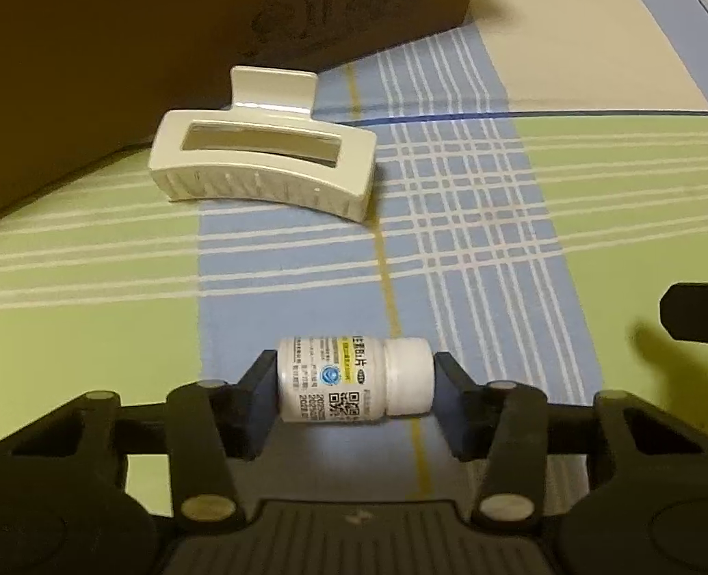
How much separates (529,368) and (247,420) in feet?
0.360

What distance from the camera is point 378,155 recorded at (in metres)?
0.207

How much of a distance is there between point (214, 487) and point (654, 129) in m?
0.260

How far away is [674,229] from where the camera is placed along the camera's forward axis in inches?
7.91

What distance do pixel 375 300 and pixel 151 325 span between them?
8.1 centimetres

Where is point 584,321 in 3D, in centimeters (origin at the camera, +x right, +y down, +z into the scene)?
(8.8, 1.4, 18.2)

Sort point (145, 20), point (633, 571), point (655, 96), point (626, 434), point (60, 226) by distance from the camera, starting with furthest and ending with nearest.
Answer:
1. point (655, 96)
2. point (60, 226)
3. point (145, 20)
4. point (626, 434)
5. point (633, 571)

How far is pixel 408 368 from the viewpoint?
143mm

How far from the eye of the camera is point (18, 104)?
0.480 ft

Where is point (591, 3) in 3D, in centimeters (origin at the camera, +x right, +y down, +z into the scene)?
(15.1, -17.7, 26.2)

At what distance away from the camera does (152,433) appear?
0.094m

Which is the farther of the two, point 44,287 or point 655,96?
point 655,96

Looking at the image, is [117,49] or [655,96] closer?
[117,49]

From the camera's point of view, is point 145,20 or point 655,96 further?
point 655,96

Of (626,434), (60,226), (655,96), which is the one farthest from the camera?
(655,96)

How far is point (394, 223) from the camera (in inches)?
7.68

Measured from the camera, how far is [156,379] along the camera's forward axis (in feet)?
0.545

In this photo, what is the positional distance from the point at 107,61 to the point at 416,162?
0.130m

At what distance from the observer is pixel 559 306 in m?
0.185

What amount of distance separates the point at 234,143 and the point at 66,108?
6.8cm

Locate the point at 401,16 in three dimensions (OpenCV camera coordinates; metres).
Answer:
(0.022, -0.126, 0.215)

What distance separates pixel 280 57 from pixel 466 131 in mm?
88

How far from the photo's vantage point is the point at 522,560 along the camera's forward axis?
0.053 m
